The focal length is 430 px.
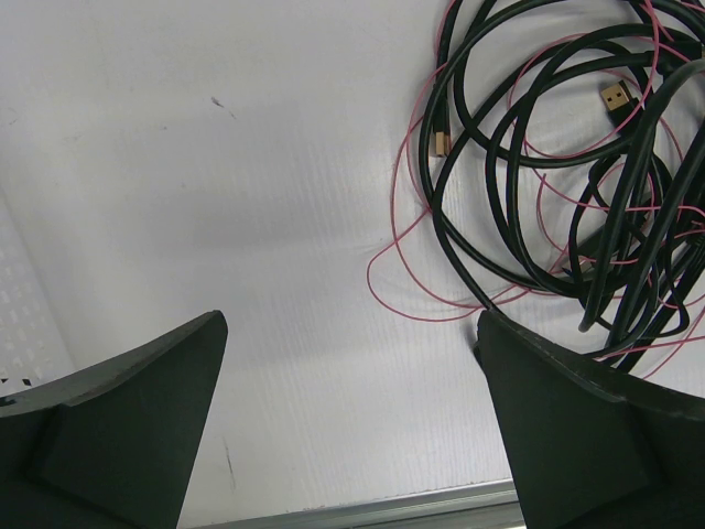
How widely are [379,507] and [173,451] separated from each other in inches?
9.35

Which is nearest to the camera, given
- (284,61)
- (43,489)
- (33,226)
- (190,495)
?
(43,489)

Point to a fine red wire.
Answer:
(386, 266)

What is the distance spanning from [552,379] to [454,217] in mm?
173

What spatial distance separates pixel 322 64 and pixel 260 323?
15.7 centimetres

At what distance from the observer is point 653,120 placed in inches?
5.57

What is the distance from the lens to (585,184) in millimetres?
246

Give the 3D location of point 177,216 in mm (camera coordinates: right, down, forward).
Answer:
(-95, -36, 255)

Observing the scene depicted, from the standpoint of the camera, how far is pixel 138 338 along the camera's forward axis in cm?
27.2

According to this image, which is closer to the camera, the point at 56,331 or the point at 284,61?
the point at 284,61

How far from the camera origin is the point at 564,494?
8.6 cm

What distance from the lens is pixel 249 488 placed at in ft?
0.976

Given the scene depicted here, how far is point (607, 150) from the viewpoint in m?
0.225

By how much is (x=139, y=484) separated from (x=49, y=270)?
22.3 centimetres

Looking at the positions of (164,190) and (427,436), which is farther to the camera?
(427,436)

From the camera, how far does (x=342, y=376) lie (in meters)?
0.277

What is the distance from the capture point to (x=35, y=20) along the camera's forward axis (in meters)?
0.232

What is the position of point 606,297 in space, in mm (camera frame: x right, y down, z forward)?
(162, 11, 247)
